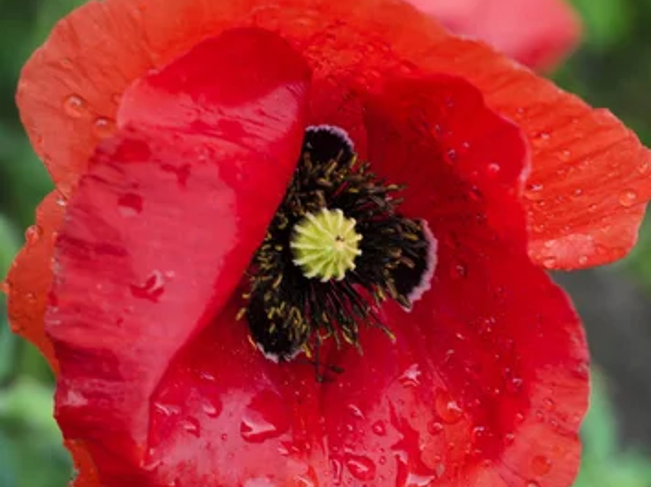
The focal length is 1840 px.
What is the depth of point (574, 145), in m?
0.194
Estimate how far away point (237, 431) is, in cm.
19.8
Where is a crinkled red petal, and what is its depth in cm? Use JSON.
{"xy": [354, 59], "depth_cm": 19.7}
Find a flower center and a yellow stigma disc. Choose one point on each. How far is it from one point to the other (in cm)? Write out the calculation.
Flower center: at (334, 253), depth: about 20.7 cm
Yellow stigma disc: at (325, 244), depth: about 20.7 cm
Gap across the image: about 0.1 cm
Depth gap = 20.7 - 20.7 = 0.0 cm
Straight-line distance = sqrt(gap across the image^2 + depth gap^2) = sqrt(0.1^2 + 0.0^2) = 0.1 cm
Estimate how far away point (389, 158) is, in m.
0.212
